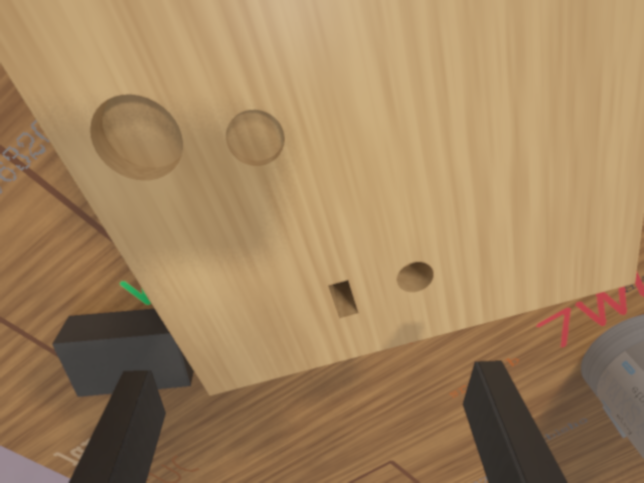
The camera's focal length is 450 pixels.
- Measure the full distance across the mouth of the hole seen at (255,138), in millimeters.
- 13 millimetres
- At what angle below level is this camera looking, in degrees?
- 58°
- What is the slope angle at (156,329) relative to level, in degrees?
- 89°
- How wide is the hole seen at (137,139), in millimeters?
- 20 millimetres
